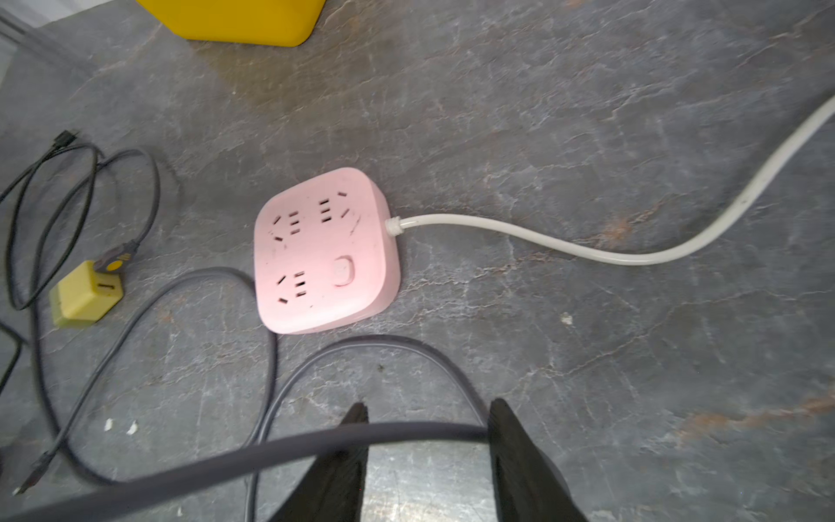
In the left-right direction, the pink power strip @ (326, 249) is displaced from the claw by sixty-five millimetres to the left.
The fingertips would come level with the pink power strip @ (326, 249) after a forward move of one hundred nine millimetres.
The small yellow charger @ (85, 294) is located three hundred forty millimetres from the end effector's fingertips.
